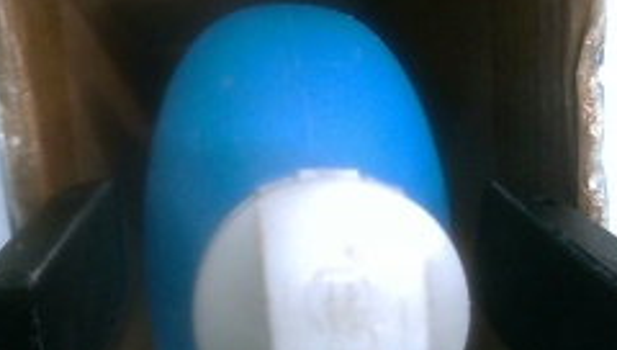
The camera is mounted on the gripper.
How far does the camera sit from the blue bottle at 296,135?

Maybe 72 millimetres.

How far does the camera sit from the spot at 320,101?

Maybe 75 millimetres.

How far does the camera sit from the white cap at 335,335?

Maybe 53 millimetres.

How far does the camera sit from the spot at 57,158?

Maybe 86 millimetres.

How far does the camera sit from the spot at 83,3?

Maybe 127 millimetres.

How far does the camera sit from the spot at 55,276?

Maybe 66 millimetres.

